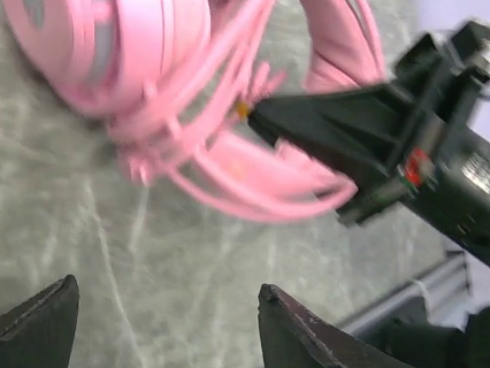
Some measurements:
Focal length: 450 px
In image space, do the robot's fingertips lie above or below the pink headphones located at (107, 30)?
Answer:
Below
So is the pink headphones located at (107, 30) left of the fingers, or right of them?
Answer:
Left
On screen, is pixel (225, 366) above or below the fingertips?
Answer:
Below
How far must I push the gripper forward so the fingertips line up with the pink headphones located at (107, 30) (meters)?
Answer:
0.082 meters
